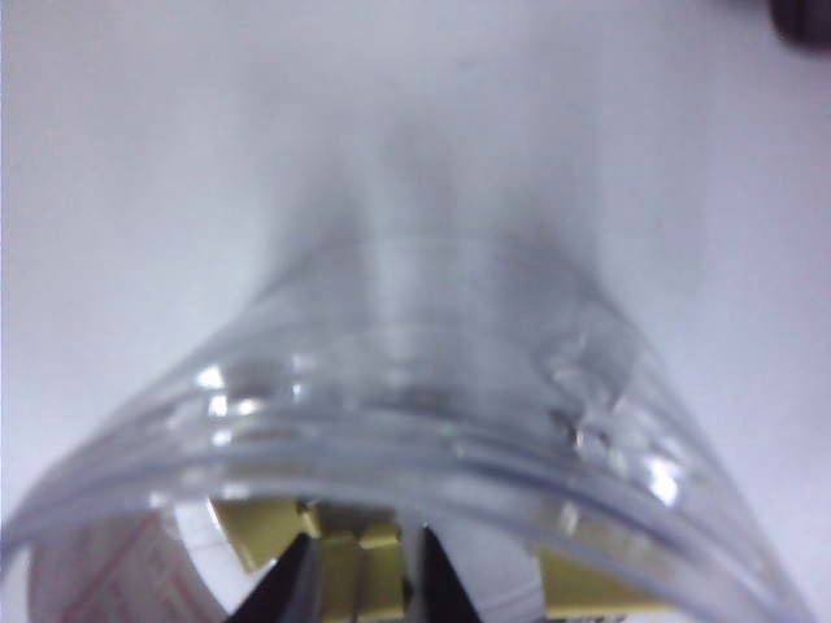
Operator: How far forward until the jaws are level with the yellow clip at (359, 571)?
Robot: 0.010 metres.
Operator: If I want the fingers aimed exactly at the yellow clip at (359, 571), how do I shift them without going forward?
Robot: Left 0.004 metres; down 0.018 metres.
